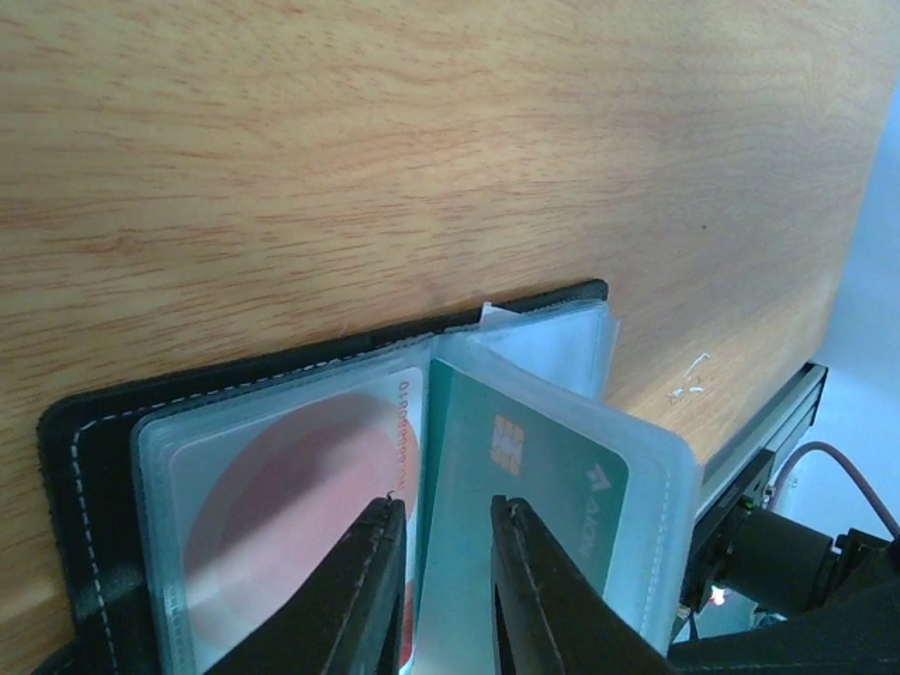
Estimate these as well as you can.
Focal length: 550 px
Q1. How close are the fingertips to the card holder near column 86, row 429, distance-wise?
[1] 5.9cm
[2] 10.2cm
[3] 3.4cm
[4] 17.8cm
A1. 1

